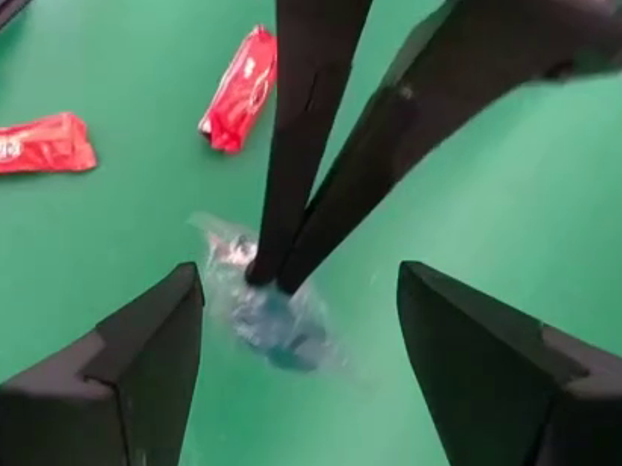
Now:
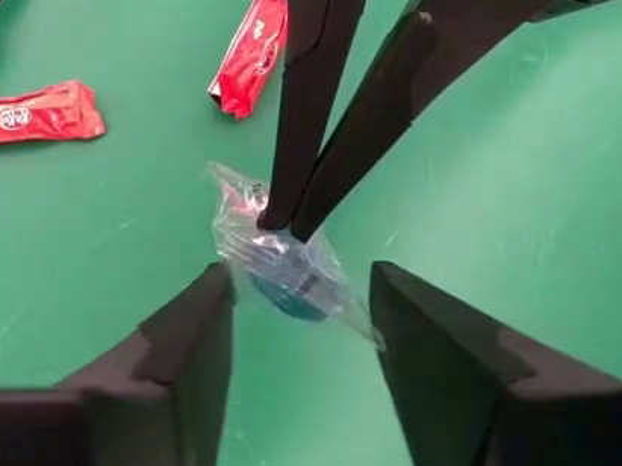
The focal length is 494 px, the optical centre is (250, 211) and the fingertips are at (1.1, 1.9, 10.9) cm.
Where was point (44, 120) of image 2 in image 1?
[36, 152]
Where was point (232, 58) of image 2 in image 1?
[222, 95]
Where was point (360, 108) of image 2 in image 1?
[345, 173]
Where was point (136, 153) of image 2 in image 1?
[127, 186]
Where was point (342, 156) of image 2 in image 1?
[329, 216]
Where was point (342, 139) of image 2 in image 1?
[329, 200]
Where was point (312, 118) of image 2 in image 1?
[299, 182]
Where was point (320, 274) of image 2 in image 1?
[308, 328]
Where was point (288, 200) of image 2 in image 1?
[275, 256]
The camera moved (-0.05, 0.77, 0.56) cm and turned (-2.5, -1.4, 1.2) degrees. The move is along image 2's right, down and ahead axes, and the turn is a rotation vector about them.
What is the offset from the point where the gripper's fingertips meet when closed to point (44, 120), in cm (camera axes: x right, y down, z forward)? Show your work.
Same point in image 1: (36, 152)
Lens distortion: small
Without the rotation = (36, 152) rotated by (2.5, 1.4, -1.2) degrees = (48, 135)
Disparity in y = 135 - 120 = 15 px
Pixels from centre = 135 - 211 = -76 px
Depth = (focal length × move down - pixels from centre × move ahead) / disparity = (494 × 0.77 - (-76) × 0.56) / 15 = (380.38 - (-42.56)) / 15 = 422.94 / 15 = 28.2 cm
Right of the camera ≈ -11.9 cm
Down from the camera ≈ -5.3 cm
From the fingertips = (right, down, depth) - fingertips = (-11.9, -5.3, 28.2) - (1.1, 1.9, 10.9) = (-13.0, -7.2, 17.3) cm
Between the fingers? no
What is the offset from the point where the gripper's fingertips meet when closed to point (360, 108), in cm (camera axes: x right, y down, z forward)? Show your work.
Same point in image 1: (345, 173)
Lens distortion: small
Without the rotation = (345, 173) rotated by (2.5, 1.4, -1.2) degrees = (357, 149)
Disparity in y = 149 - 108 = 41 px
Pixels from centre = 149 - 211 = -62 px
Depth = (focal length × move down - pixels from centre × move ahead) / disparity = (494 × 0.77 - (-62) × 0.56) / 41 = (380.38 - (-34.72)) / 41 = 415.1 / 41 = 10.1 cm
Right of the camera = (x - centre x) × depth / focal length = (360 - 250) × 10.1 / 494 = 2.2 cm
Down from the camera = (y - centre y) × depth / focal length = (108 - 211) × 10.1 / 494 = -2.1 cm
From the fingertips = (right, down, depth) - fingertips = (2.2, -2.1, 10.1) - (1.1, 1.9, 10.9) = (1.1, -4.0, -0.8) cm
Between the fingers? no
